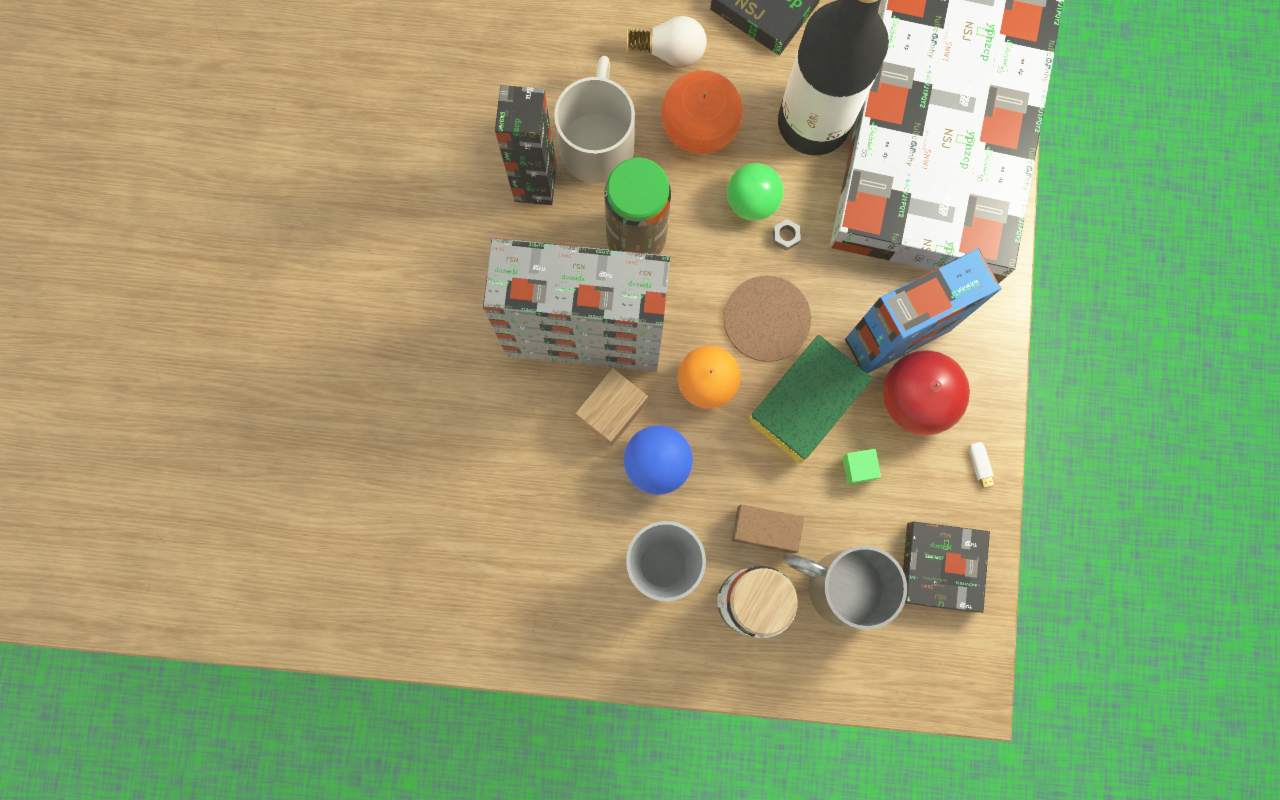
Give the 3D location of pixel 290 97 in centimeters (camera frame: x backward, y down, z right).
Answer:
(-127.2, -31.3, -36.2)

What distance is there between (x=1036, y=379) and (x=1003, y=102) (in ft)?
3.226

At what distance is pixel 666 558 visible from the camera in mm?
1197

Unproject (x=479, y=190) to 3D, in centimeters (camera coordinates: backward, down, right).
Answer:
(-125.9, -21.4, -16.4)

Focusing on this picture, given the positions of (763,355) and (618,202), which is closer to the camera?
(618,202)

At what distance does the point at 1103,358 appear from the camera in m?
2.119

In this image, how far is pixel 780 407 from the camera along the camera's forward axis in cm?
118.5

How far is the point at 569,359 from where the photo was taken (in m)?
1.211

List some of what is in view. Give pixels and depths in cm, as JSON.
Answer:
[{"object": "box", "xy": [526, 143], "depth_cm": 108.9}, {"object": "ball", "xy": [658, 460], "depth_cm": 114.9}]

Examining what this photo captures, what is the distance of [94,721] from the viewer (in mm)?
2002

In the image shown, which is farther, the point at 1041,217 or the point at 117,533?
the point at 1041,217

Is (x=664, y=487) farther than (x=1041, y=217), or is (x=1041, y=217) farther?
(x=1041, y=217)

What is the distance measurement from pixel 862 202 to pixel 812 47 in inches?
7.11

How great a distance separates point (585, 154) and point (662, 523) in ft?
1.189

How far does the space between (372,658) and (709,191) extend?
0.573 meters

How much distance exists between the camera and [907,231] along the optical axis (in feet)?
3.925

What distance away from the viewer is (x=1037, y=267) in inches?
84.38

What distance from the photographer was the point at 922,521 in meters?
1.210
